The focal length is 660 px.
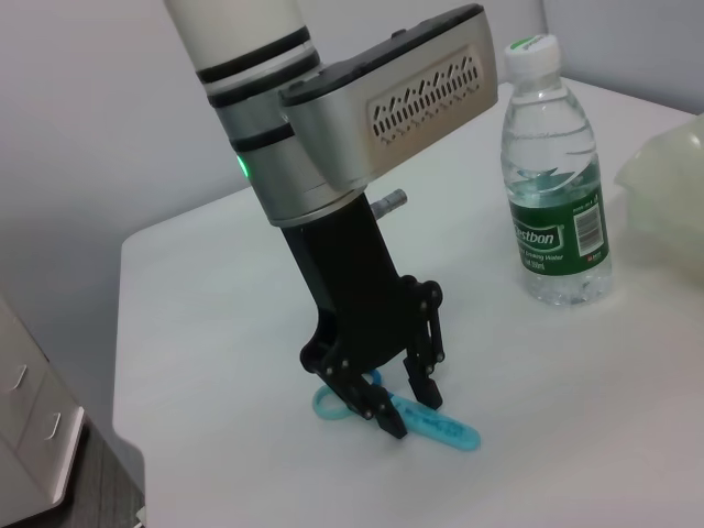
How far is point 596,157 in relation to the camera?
42.6 centimetres

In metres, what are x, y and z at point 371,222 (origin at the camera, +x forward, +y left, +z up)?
(0.340, -0.006, 0.022)

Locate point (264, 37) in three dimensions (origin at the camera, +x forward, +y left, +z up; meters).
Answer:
(0.288, 0.041, 0.098)

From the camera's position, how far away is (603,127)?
2.295 feet

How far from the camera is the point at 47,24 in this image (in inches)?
28.64

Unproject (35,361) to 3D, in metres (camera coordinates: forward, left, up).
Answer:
(1.810, 0.871, -0.258)

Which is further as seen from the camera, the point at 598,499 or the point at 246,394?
the point at 246,394

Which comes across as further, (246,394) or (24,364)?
(24,364)

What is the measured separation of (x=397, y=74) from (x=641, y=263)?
0.933ft

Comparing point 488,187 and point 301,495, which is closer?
point 301,495

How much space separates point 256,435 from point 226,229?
1.197 feet

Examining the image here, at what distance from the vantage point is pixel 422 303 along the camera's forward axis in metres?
0.380

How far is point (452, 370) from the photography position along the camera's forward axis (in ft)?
1.465

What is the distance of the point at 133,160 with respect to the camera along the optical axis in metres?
0.822

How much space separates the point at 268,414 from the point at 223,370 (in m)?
0.078

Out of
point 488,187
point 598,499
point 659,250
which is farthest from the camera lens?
point 488,187

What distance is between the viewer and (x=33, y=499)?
63.93 inches

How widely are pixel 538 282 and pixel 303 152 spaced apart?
233mm

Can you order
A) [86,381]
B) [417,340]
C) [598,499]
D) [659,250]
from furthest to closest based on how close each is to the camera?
[86,381] > [659,250] > [417,340] > [598,499]

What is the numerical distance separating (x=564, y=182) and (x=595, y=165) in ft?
0.081

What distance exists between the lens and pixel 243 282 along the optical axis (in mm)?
646

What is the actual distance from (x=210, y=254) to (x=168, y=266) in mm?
49

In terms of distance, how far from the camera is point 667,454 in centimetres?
34.4
